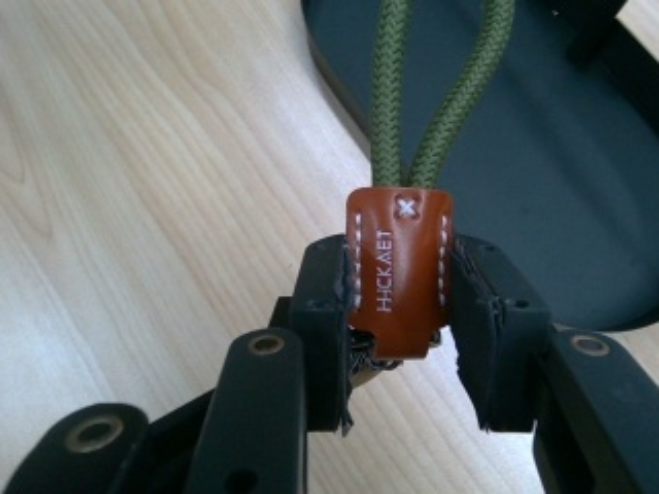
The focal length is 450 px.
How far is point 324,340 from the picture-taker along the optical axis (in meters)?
0.071

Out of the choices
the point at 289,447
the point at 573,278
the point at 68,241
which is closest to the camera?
the point at 289,447

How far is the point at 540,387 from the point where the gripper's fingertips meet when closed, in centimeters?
4.9

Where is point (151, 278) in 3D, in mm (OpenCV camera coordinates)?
(-99, 18, 258)

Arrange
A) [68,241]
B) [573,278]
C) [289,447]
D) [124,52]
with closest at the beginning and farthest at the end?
1. [289,447]
2. [573,278]
3. [68,241]
4. [124,52]

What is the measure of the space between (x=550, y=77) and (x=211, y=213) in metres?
0.223

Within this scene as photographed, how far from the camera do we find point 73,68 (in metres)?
0.291

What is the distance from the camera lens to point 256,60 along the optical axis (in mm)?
284

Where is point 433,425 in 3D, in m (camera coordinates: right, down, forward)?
(0.055, 0.093, 0.230)

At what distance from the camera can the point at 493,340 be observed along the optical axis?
0.229ft

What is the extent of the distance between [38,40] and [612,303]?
38.4cm

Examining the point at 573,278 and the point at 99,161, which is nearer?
the point at 573,278

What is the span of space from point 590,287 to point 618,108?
0.376ft

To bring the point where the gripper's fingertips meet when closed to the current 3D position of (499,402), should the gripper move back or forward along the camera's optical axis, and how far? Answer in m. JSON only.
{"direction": "back", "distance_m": 0.040}

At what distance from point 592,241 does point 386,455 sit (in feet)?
0.539

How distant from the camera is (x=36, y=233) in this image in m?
0.268

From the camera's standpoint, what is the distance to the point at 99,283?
25.9 cm

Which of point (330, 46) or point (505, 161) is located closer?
point (505, 161)

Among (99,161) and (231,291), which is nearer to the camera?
(231,291)

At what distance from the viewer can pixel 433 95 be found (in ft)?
0.890

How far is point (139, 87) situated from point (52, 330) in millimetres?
152

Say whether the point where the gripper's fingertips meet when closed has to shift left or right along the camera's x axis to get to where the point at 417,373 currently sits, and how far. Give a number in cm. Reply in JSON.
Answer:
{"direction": "right", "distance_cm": 3.0}

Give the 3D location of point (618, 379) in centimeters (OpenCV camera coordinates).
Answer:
(3.9, 1.8, 5.8)

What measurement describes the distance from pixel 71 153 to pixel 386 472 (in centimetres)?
25.6

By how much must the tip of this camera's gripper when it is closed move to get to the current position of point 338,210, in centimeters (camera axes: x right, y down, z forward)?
(-1.1, -2.7, 14.7)

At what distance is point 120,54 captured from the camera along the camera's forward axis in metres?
0.291

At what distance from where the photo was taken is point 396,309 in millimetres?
85
